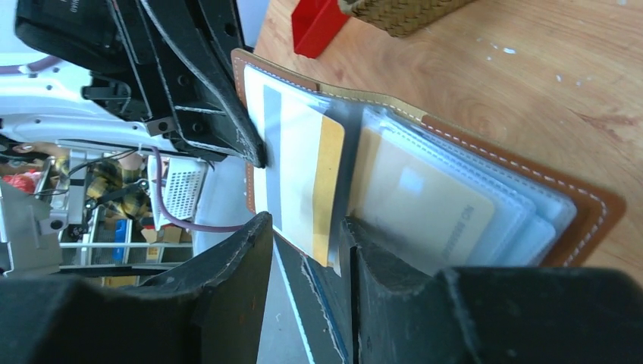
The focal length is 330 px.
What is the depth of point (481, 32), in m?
0.223
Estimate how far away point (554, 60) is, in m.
0.182
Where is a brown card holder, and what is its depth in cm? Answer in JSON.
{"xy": [599, 204], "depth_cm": 7.6}
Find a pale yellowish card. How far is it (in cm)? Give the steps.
Pixel: (409, 199)
Edge pixels: (354, 175), (474, 245)
Apparent size = √((474 - 354)² + (245 - 175)²) = 139 px
Real size ≈ 4.9 cm
Depth = focal length × real size / apparent size = 330 × 4.9 / 139 = 11.6 cm
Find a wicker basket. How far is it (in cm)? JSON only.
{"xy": [398, 15], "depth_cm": 25.2}
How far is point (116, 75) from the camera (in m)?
0.279
